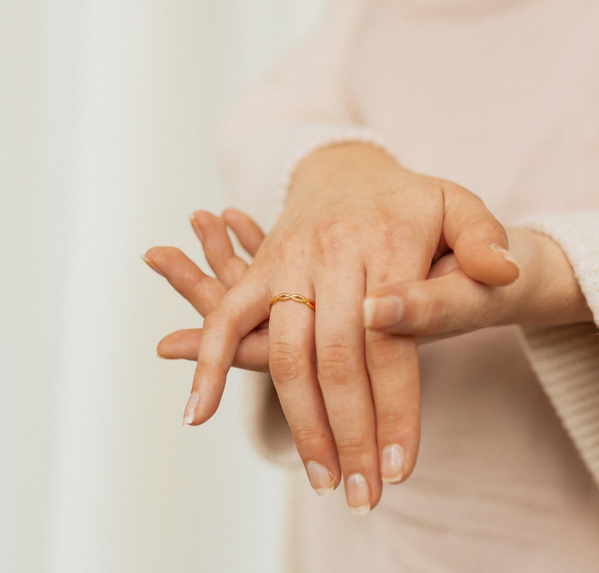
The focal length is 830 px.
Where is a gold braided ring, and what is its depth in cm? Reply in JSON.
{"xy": [292, 298], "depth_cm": 33.0}
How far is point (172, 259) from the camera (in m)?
0.387
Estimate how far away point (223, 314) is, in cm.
33.8
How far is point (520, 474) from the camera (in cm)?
42.7
